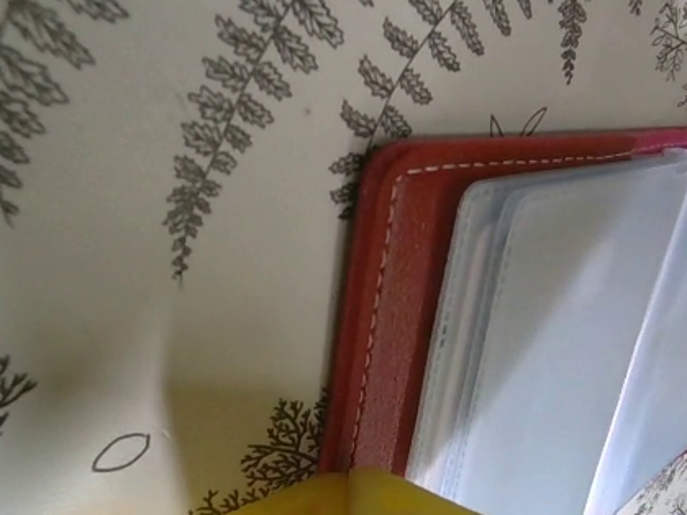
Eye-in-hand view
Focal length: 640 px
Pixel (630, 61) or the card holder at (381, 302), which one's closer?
the card holder at (381, 302)

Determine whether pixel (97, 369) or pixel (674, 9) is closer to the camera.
pixel (97, 369)

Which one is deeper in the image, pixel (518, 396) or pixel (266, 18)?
pixel (518, 396)

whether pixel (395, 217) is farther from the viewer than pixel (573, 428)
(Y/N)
N

